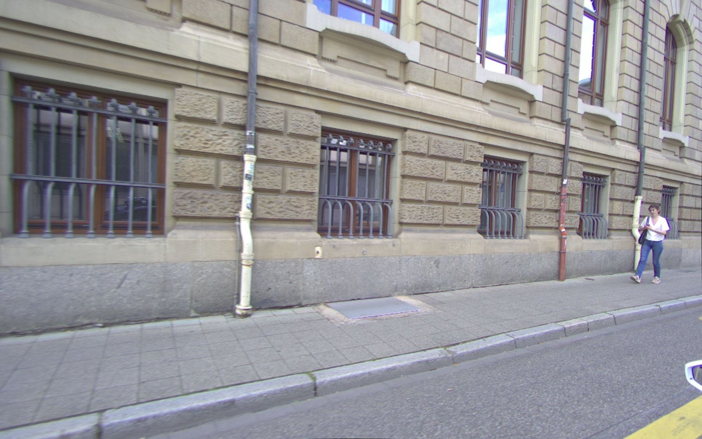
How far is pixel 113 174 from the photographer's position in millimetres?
4348

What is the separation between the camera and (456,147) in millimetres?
6654

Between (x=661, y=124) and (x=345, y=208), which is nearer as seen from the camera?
(x=345, y=208)

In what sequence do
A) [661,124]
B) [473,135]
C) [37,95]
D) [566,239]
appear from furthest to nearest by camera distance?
[661,124] > [566,239] > [473,135] > [37,95]

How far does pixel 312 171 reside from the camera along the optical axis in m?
5.24

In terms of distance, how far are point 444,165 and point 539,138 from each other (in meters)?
2.83

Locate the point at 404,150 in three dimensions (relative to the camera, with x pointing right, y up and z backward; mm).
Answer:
(875, 1168, -6141)

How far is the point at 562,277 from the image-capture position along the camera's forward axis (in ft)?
27.0

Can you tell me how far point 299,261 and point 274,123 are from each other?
1879 mm

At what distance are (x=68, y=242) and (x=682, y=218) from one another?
16.2 meters

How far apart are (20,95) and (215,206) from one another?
2.19 meters

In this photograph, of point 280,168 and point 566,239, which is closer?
point 280,168

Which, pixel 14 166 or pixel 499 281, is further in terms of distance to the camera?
pixel 499 281

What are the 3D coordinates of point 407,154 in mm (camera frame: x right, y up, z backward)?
(907, 1108, -6129)

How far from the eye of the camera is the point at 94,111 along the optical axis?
4.18m

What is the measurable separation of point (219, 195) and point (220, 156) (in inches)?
19.1

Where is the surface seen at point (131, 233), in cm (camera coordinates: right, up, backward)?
(-270, -14, -438)

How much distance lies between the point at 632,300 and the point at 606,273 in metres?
2.95

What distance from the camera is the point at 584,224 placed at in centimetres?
1004

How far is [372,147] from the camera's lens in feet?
21.9

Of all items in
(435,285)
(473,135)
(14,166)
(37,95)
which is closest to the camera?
(14,166)

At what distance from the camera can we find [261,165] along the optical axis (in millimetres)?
4872

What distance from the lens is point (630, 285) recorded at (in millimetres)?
7702
